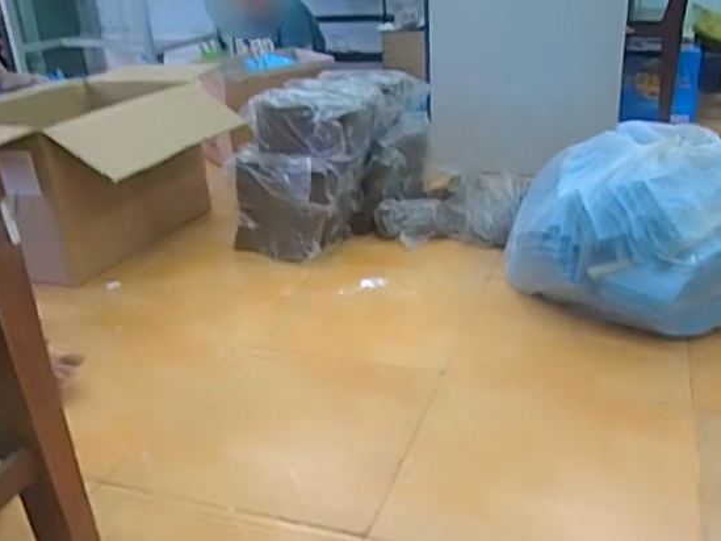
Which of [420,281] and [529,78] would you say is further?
[529,78]

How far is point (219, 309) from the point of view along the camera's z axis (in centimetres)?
154.8

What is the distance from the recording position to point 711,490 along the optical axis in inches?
38.72

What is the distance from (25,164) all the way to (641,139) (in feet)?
4.148

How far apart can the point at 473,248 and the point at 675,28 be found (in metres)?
1.234

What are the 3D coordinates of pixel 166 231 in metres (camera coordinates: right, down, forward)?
(-0.509, -0.102, 1.952)

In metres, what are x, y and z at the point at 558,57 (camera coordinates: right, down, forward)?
(0.552, -0.595, 2.026)

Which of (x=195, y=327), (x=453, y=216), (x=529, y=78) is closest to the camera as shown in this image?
(x=195, y=327)

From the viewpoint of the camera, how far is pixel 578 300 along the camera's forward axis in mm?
1353

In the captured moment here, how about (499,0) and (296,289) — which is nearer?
(296,289)

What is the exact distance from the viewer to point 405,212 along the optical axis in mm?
1816

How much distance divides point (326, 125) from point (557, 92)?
757mm

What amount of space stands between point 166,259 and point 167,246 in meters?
0.095

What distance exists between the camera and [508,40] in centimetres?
212.9

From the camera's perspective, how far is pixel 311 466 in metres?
1.069

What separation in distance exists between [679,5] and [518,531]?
206.9 centimetres

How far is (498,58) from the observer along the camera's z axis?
215.6 centimetres

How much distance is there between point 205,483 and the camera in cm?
104.8

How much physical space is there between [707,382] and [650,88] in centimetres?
162.1

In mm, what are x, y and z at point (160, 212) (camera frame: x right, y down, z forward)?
(-513, -151, 1919)

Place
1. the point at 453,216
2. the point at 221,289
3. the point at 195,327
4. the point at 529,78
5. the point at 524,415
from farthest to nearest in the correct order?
the point at 529,78 > the point at 453,216 > the point at 221,289 > the point at 195,327 > the point at 524,415

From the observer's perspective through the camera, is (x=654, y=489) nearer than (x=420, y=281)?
Yes

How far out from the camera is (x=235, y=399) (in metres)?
1.236
